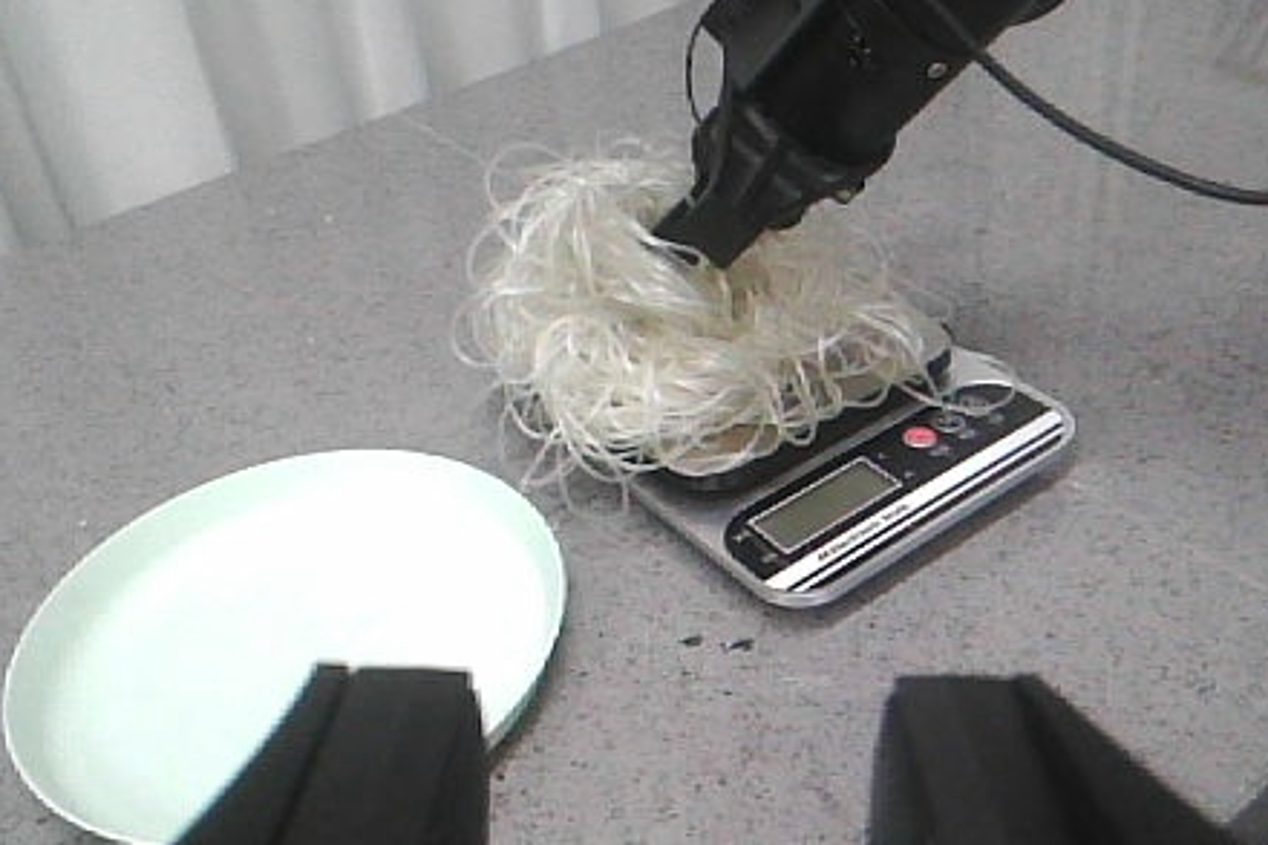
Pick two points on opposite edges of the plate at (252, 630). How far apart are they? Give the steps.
Actual span ≈ 18.3 cm
Edge pixels: (1, 725), (561, 546)
Span in pixels = √((561 − 1)² + (725 − 546)²) = 588 px
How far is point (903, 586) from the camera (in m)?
0.488
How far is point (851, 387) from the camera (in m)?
0.522
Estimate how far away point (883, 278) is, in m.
0.545
